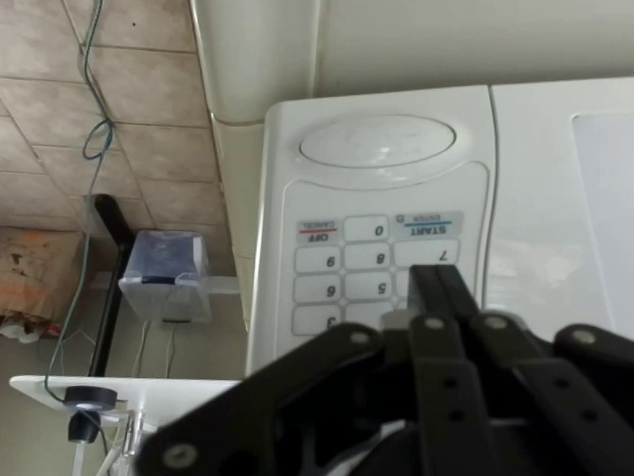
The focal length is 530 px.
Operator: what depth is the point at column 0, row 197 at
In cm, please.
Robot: Approx. 206.7cm
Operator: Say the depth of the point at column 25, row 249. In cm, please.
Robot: Approx. 222.6cm
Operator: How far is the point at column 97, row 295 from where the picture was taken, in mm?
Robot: Approx. 2372mm
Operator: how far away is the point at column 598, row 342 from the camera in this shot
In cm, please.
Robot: Approx. 11.4cm
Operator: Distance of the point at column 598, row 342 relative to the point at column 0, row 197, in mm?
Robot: Approx. 2332mm
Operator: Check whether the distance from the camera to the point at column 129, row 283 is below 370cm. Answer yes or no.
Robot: Yes
